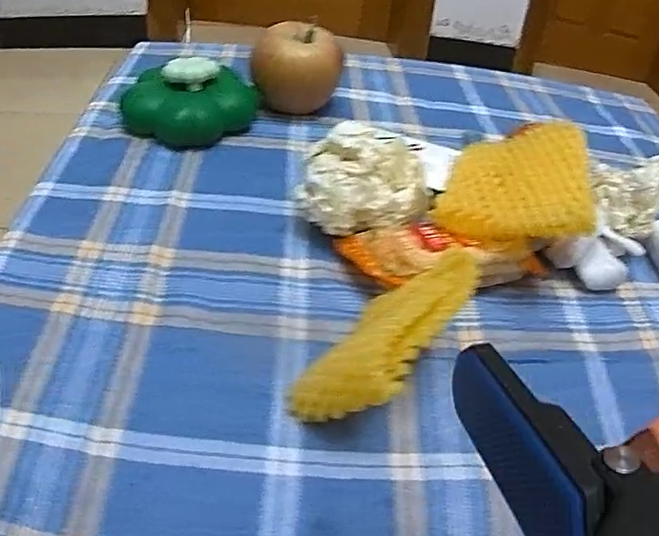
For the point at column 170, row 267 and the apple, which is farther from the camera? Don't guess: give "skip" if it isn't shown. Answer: apple
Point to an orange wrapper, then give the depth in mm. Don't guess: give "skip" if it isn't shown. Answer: column 399, row 257, 258 millimeters
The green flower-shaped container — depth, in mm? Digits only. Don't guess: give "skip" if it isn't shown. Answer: 323
